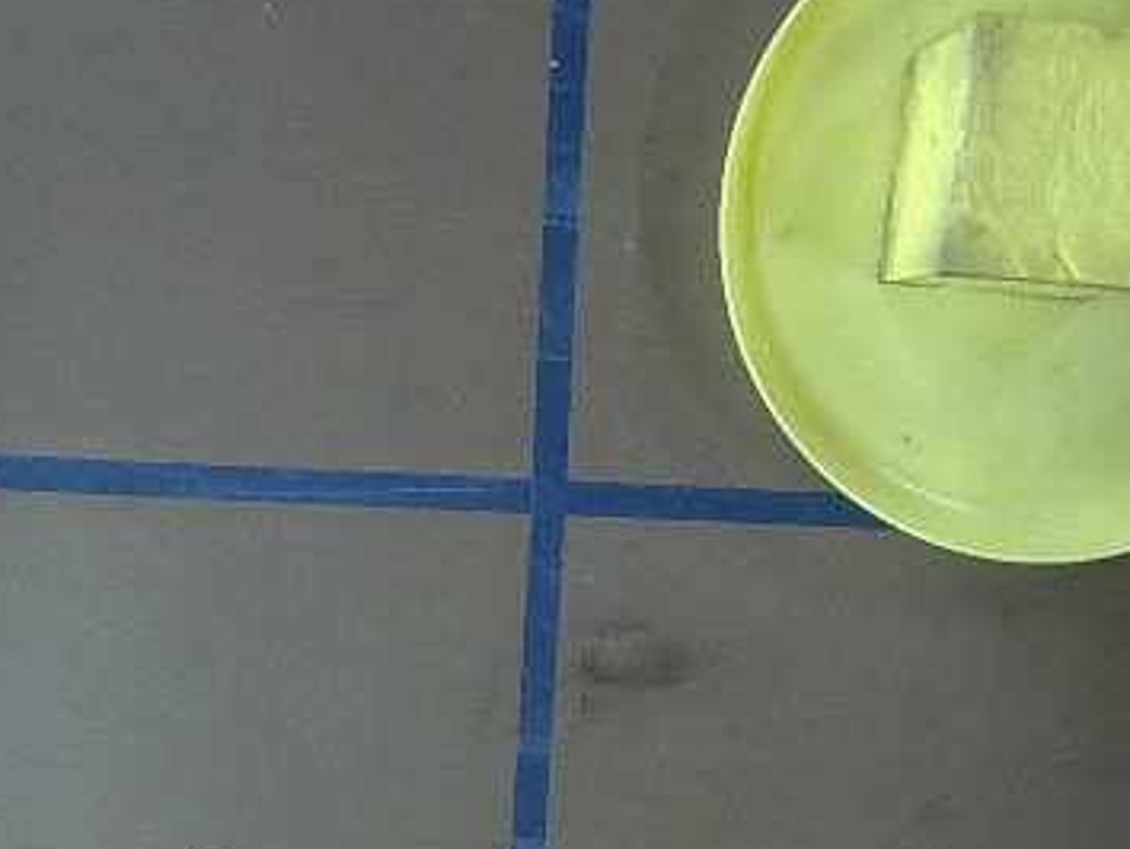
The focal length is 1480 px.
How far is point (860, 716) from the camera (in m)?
0.43
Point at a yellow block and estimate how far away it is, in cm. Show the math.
Location: (1048, 161)
Edge pixels: (1032, 290), (1058, 23)
Size in pixels = √((1058 − 1032)² + (290 − 23)²) = 268 px
Physical size ≈ 6.3 cm
Distance from the camera = focal length × physical size / size in pixels = 1480 × 6.3 / 268 = 34.8 cm
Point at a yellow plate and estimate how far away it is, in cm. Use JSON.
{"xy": [834, 349], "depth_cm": 41.7}
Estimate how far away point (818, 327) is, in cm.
41.7
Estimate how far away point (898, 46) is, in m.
0.41
